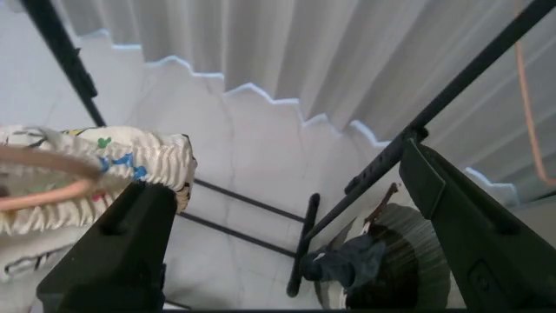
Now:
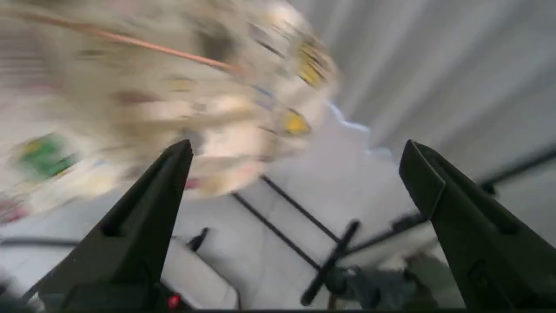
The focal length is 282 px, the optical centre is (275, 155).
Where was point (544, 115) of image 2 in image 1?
[445, 40]
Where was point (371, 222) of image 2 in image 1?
[329, 192]
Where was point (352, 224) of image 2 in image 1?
[312, 200]
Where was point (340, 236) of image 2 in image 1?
[304, 216]
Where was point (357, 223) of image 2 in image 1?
[318, 197]
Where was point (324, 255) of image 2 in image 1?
[295, 239]
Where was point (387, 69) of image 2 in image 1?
[295, 36]
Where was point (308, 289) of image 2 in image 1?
[291, 279]
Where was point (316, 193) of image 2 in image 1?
[268, 182]
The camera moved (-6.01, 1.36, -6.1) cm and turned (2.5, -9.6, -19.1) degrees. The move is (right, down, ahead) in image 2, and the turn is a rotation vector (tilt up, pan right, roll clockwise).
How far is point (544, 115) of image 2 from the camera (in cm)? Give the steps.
Match in image 1: (445, 40)
Lens distortion: small
With the camera's turn undone = (445, 40) rotated by (-2.5, 9.6, 19.1) degrees = (545, 117)
Disparity in y = 117 - 115 = 2 px, too small to triangulate
Depth ~ 88.4 cm
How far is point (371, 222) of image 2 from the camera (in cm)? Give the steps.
Match in image 1: (329, 192)
Lens distortion: small
With the camera's turn undone = (329, 192) rotated by (-2.5, 9.6, 19.1) degrees = (362, 231)
Disparity in x = 362 - 371 = -9 px, too small to triangulate
Depth ~ 124.3 cm
